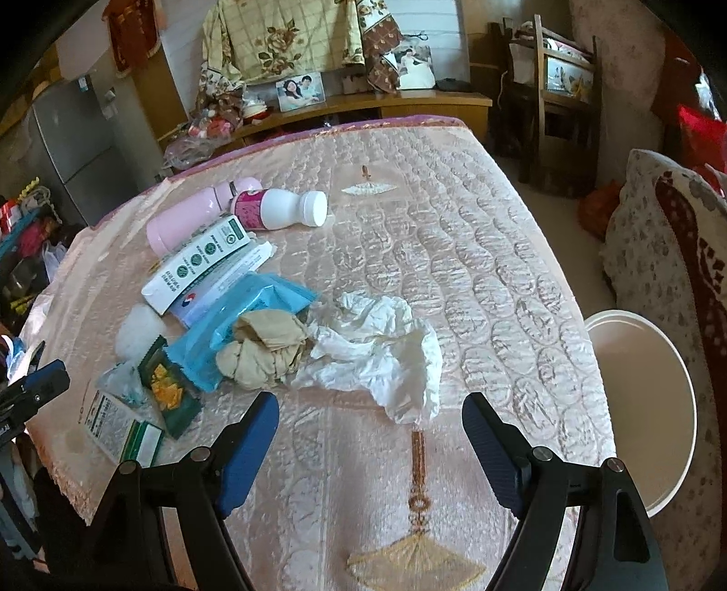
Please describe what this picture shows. The picture shows black gripper fingers in front of a quilted surface holding crumpled paper, bottles, small boxes and packets, with household furniture in the background.
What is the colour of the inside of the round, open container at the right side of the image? Cream or off-white
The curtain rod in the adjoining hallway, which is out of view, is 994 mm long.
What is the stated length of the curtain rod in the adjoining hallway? 994 mm
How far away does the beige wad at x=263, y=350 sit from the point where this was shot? Maybe 16.1 centimetres.
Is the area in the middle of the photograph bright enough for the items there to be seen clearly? Yes, the central area is well lit and the items there are clearly visible.
